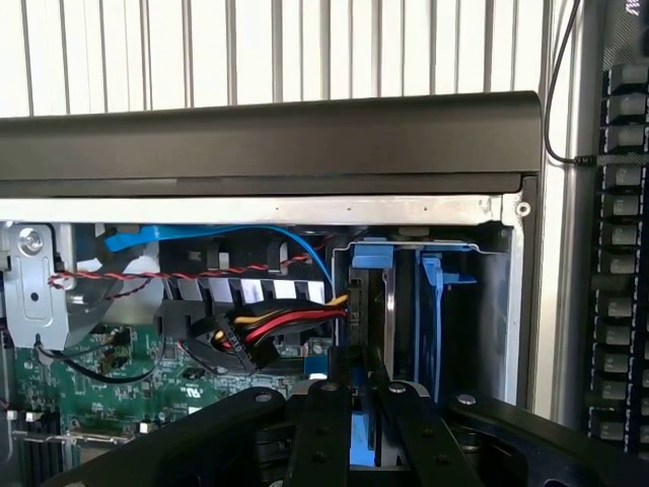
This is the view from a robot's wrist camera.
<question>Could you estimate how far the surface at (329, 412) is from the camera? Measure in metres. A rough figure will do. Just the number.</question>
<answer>0.09</answer>
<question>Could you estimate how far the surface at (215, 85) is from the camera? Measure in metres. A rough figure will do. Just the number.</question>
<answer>0.34</answer>
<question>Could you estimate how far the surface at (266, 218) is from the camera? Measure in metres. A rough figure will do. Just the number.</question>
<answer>0.16</answer>
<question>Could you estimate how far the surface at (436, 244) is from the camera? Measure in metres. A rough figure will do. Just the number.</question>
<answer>0.16</answer>
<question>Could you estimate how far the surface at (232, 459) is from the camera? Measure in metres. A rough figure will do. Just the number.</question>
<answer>0.09</answer>
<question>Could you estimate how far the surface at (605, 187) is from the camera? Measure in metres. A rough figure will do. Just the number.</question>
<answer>0.26</answer>
